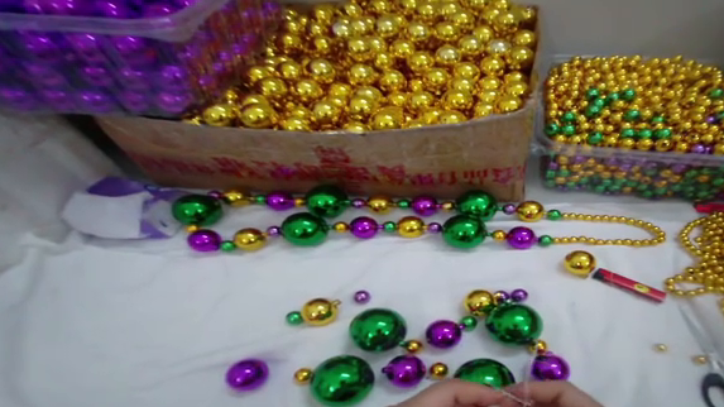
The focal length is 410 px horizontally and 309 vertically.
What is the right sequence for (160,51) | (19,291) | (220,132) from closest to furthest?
(160,51), (220,132), (19,291)

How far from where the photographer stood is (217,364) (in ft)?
1.440

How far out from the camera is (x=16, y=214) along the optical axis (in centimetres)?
59.0

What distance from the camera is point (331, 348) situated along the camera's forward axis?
41.8 cm

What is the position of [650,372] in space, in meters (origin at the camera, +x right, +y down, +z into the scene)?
(0.275, 0.216, 0.325)

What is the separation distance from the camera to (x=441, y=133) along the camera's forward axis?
438 mm

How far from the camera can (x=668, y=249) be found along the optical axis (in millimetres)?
433

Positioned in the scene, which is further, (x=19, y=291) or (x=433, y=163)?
(x=19, y=291)

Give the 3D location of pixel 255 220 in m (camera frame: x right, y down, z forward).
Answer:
(-0.145, 0.035, 0.628)

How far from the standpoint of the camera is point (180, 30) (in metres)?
0.400

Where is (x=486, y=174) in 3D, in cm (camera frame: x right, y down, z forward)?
(15.9, -4.9, 49.9)

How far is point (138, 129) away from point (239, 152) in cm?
11.7

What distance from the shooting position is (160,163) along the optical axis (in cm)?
63.0

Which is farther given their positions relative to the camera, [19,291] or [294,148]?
[19,291]

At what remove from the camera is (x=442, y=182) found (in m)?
0.522

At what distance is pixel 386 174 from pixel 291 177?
148 millimetres

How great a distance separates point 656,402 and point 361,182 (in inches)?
18.14

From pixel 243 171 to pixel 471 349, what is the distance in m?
0.425

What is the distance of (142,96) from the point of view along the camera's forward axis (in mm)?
485

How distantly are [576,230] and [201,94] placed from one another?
0.475 m

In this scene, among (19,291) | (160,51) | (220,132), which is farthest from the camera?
(19,291)

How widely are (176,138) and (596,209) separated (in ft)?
1.791

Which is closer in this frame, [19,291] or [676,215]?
[676,215]
